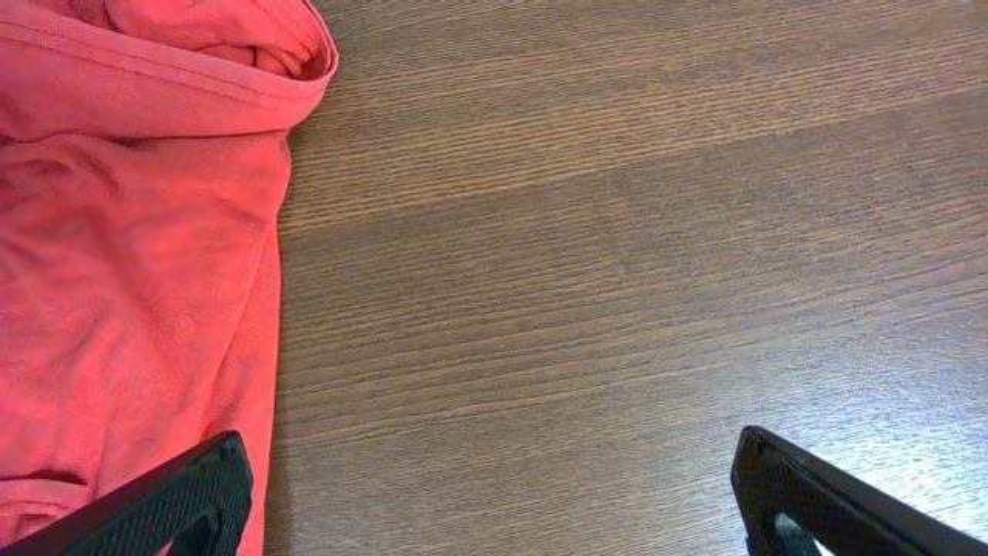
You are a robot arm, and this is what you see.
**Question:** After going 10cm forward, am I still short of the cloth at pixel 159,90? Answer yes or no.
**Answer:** Yes.

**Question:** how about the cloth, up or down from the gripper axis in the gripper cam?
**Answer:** Up.

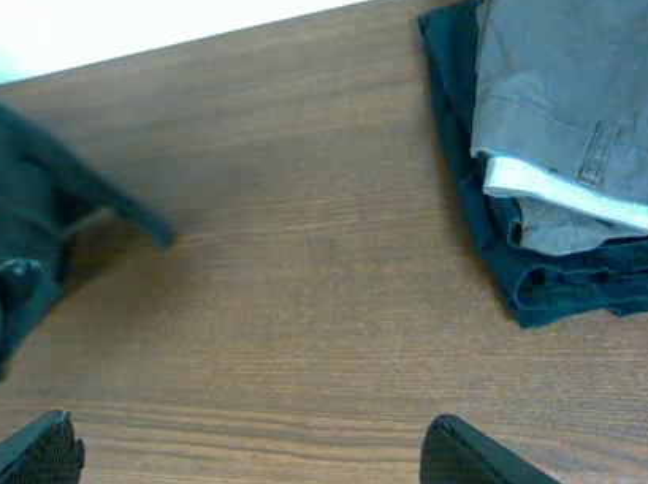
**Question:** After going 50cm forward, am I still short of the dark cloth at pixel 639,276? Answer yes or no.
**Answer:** No.

